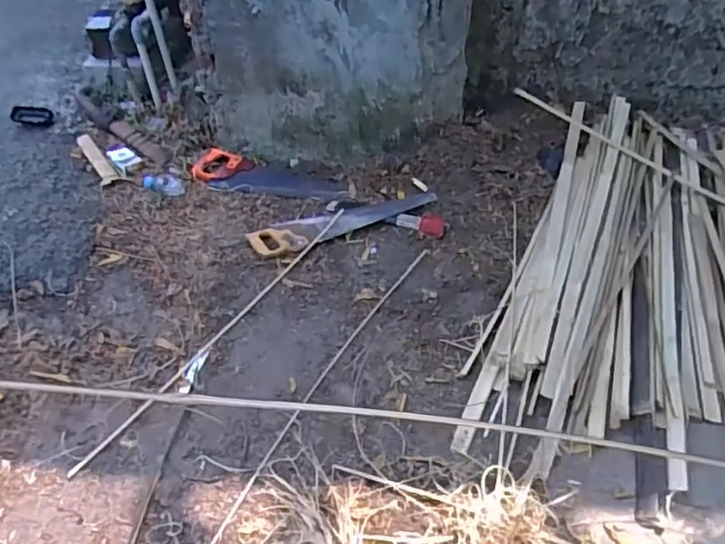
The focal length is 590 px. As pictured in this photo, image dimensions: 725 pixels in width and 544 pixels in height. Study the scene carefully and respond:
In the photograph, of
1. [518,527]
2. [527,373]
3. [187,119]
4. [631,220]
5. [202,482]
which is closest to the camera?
[518,527]

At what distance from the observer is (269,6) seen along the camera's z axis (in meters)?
1.54

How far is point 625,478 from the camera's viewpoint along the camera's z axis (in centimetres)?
105.5

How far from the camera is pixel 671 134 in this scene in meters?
1.85

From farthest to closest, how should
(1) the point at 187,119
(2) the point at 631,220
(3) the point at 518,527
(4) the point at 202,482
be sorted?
(1) the point at 187,119
(2) the point at 631,220
(4) the point at 202,482
(3) the point at 518,527

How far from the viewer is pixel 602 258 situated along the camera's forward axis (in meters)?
1.42

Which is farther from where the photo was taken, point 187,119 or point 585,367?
point 187,119

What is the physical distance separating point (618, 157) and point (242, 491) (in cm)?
134.1

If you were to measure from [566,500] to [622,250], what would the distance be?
0.68 meters

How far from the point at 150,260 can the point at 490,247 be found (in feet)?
2.87

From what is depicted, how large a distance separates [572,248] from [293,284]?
0.70 m

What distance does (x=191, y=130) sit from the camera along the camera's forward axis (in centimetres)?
185.0

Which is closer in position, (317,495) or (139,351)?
(317,495)

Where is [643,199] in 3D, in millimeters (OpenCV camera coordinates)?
(764, -198, 1592)

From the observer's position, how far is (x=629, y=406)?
1.14 meters

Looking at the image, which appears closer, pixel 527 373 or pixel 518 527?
pixel 518 527

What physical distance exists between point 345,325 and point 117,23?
48.19 inches

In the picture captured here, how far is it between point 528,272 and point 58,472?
42.91 inches

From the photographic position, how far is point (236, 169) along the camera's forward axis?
5.776 feet

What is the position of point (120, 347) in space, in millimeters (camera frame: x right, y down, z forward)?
(-537, 167, 1300)

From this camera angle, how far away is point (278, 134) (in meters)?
1.81

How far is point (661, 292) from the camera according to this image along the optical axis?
1.35 m

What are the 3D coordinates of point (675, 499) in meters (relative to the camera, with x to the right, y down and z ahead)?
(0.557, 0.406, 1.044)
